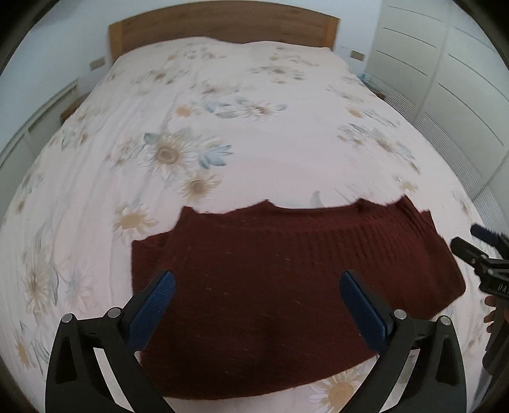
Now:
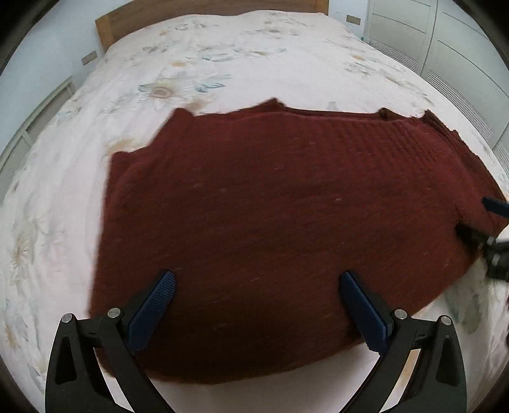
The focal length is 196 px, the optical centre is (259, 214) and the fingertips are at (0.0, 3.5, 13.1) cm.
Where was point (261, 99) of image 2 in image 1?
[256, 196]
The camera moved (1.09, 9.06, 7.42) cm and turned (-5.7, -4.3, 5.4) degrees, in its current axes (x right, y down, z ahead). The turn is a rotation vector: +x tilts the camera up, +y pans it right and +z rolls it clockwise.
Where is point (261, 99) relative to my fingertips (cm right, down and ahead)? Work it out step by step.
In image 1: (256, 196)
Lens distortion: too large to triangulate
Depth ≈ 24.9 cm
Right of the camera ≈ 0.3 cm
Down from the camera ≈ -16.7 cm
Offset = (right, down, depth) - fingertips = (0.3, -16.7, 24.9) - (0.0, 3.5, 13.1) = (0.3, -20.2, 11.8) cm
Between the fingers? no
